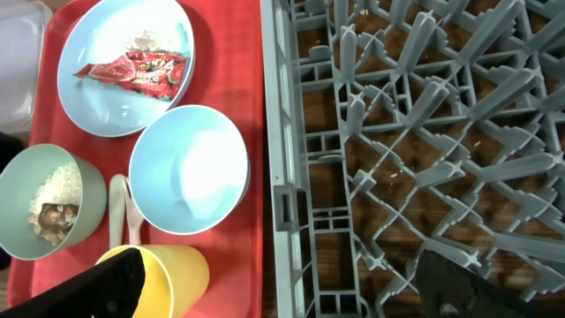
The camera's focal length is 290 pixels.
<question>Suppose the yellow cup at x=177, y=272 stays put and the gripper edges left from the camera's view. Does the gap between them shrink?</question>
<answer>yes</answer>
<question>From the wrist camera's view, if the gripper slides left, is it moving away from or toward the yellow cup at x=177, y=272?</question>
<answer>toward</answer>
